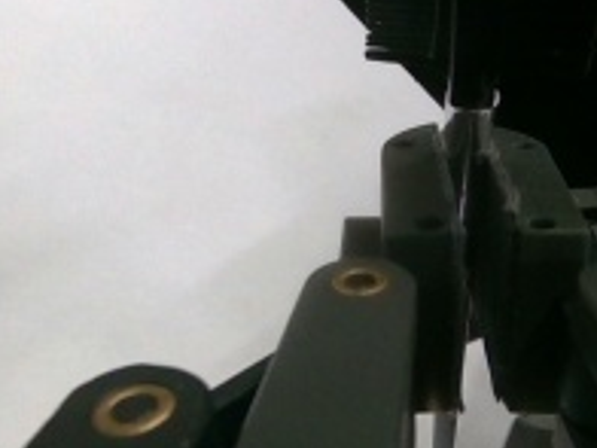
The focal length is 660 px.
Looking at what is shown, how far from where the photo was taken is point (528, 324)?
0.272ft

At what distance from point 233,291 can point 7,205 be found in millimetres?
83

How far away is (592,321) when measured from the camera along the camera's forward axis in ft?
0.23

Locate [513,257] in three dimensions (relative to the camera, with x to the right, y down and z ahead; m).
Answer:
(0.027, 0.004, 0.081)

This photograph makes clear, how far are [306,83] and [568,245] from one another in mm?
342

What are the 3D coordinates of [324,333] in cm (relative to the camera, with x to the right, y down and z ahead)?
(0.3, 1.2, 7.0)

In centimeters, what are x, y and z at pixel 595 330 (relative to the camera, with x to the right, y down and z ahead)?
(3.2, 1.2, 6.8)

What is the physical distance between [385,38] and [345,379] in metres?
0.07

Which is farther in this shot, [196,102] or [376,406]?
[196,102]

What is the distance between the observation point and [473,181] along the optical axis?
0.345ft

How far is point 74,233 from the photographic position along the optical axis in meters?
0.25

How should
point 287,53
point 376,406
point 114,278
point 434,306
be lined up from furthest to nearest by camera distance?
1. point 287,53
2. point 114,278
3. point 434,306
4. point 376,406

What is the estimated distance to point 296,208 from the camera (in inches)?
12.89

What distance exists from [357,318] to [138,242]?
0.659 ft

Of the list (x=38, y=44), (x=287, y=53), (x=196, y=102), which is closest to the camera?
(x=38, y=44)

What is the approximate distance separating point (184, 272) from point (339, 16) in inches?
11.76

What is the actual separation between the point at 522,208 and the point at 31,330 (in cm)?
17.7

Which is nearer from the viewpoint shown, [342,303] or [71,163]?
[342,303]

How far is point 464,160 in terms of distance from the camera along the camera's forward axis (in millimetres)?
106

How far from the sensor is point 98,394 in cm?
6.8

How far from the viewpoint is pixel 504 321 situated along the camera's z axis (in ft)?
0.28

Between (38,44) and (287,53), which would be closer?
(38,44)

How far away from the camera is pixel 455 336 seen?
0.09 meters
